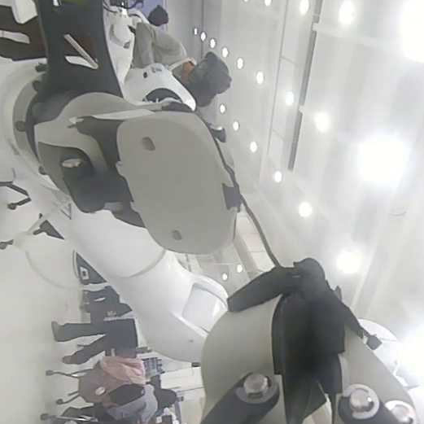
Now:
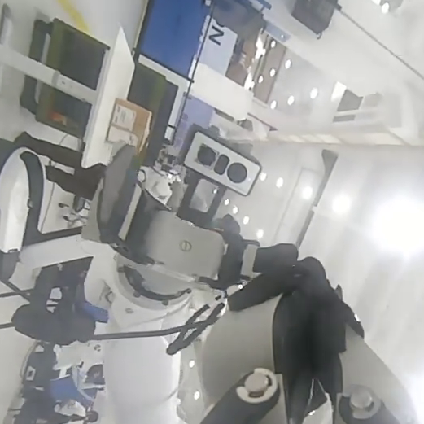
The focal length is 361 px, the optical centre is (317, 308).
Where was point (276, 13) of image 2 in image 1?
out of view
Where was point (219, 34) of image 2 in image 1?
out of view
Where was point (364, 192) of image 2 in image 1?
out of view
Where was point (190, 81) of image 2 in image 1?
out of view
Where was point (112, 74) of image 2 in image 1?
out of view
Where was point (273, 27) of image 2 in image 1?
out of view
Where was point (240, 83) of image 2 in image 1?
out of view
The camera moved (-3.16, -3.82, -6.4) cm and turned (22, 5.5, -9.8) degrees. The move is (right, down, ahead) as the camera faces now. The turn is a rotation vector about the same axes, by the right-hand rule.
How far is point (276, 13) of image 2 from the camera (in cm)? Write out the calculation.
Match in image 1: out of view, so can't triangulate
Depth by eye: about 503.3 cm
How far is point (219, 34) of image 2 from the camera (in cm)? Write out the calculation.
Match in image 1: out of view, so can't triangulate
Depth by eye: about 524.3 cm
